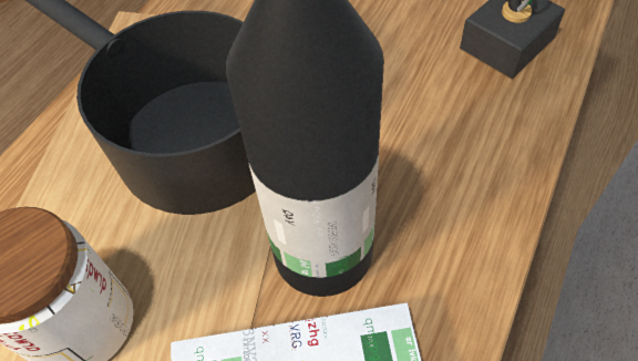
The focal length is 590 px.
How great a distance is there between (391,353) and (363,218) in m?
0.110

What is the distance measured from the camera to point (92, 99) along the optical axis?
1.744 ft

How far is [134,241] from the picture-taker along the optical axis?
532mm

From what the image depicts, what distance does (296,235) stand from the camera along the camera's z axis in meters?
0.409

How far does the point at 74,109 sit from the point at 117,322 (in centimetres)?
26.7

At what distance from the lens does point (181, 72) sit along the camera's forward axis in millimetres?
614

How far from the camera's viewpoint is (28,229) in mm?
398

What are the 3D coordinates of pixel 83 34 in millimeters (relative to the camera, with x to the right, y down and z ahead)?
(-215, -133, 547)

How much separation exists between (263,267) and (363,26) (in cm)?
26.6

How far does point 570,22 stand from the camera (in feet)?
2.179

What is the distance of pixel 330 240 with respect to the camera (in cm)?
41.3

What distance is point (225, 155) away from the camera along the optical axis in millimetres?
485

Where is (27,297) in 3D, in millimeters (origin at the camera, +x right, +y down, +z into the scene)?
(-181, 73, 371)
